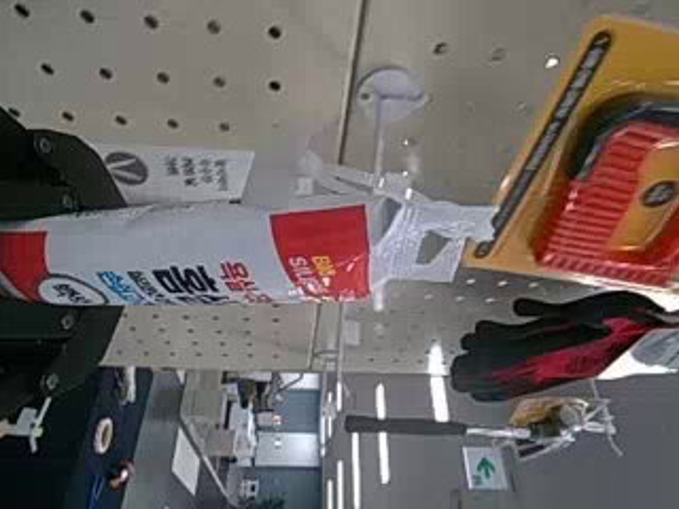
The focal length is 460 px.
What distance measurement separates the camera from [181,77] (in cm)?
23.8

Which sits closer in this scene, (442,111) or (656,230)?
(656,230)

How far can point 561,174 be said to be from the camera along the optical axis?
0.633ft

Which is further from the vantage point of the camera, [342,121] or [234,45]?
[342,121]

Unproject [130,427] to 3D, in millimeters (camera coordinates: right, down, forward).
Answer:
(-839, 696, 1821)

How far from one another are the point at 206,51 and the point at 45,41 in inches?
3.05

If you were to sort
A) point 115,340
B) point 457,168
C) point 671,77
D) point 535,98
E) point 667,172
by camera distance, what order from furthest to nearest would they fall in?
point 115,340 > point 457,168 > point 535,98 > point 667,172 > point 671,77

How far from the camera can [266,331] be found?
0.473 metres

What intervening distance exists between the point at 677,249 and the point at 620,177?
0.063m

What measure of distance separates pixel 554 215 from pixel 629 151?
0.123 ft

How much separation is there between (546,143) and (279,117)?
143 mm

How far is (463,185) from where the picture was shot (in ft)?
1.004

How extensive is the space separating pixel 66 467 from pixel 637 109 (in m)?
1.688

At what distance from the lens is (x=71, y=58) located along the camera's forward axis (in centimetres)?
22.9

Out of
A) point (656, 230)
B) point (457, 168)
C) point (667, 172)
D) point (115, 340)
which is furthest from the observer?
point (115, 340)

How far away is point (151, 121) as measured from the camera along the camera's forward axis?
26.0cm

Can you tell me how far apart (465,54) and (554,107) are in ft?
0.249

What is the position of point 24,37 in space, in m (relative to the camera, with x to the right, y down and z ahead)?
(-0.152, -0.105, 0.219)

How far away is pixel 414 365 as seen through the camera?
0.566 meters

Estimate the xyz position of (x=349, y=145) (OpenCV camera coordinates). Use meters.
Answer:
(0.006, -0.066, 0.278)

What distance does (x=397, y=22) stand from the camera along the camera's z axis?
0.218m

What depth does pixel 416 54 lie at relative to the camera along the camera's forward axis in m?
0.231

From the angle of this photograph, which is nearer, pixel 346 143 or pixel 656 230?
pixel 656 230
